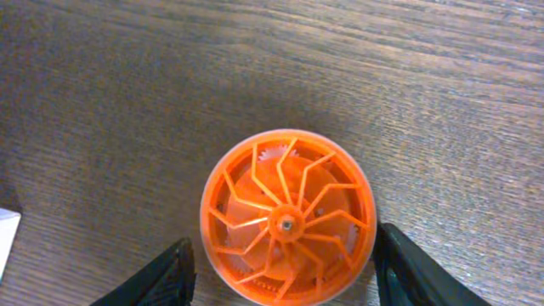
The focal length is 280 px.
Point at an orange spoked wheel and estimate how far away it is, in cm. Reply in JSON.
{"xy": [287, 211], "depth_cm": 8.0}
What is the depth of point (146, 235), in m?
0.105
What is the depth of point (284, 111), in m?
0.106
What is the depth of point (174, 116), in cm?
10.9
